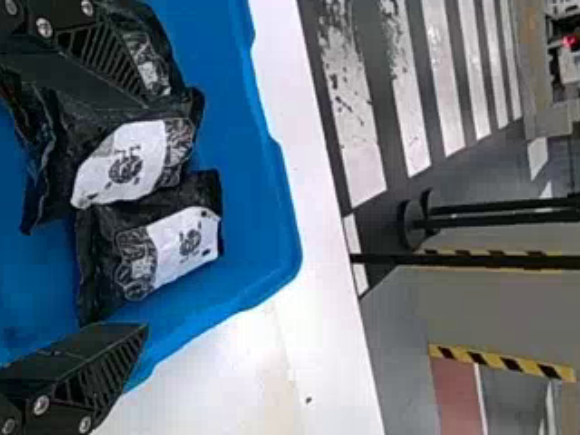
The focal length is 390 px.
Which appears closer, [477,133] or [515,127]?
[477,133]

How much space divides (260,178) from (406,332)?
227.5 centimetres

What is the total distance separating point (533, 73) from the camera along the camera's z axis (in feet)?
19.791

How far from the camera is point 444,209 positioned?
260.4 cm

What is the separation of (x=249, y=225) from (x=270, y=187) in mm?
42

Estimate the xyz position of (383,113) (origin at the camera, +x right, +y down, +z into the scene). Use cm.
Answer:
(54.4, -60.9, 228.3)

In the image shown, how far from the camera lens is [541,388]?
5242mm

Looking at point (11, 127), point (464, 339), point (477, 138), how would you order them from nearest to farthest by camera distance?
point (11, 127), point (464, 339), point (477, 138)

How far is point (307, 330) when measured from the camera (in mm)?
468

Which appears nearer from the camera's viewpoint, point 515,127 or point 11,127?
point 11,127

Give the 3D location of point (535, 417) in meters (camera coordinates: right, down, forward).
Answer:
(3.088, 2.524, 4.889)

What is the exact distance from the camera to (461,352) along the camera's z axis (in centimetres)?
242.1

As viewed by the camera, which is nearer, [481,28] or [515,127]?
[481,28]

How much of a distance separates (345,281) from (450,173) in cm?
287.5

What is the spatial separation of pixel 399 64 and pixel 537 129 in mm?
4600

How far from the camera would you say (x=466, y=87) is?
356.2 cm

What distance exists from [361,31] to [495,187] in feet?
9.278

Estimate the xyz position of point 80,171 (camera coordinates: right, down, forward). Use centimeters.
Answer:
(-11.5, -2.5, 21.4)

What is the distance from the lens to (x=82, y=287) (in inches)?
9.79

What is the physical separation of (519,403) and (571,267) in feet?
12.787

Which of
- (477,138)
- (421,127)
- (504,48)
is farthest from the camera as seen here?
(504,48)

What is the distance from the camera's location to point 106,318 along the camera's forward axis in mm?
272

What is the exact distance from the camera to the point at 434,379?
8.648 ft
